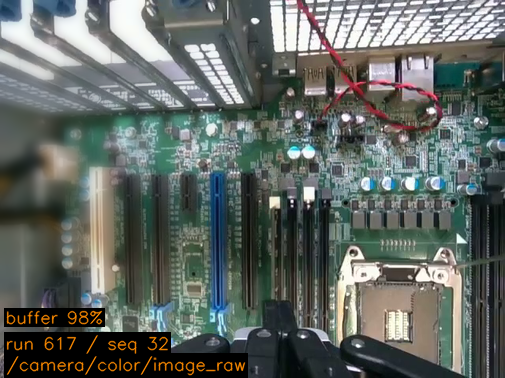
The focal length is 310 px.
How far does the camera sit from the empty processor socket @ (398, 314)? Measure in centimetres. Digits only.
19.9
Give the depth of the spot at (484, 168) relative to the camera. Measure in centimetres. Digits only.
19.3
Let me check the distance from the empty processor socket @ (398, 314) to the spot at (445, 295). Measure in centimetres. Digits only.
3.1
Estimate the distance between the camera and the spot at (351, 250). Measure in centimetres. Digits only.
20.4
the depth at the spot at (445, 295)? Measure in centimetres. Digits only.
19.6
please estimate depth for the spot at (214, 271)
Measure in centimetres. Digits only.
20.4
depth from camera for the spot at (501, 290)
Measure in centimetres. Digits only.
18.9
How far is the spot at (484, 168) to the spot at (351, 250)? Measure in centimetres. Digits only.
9.7
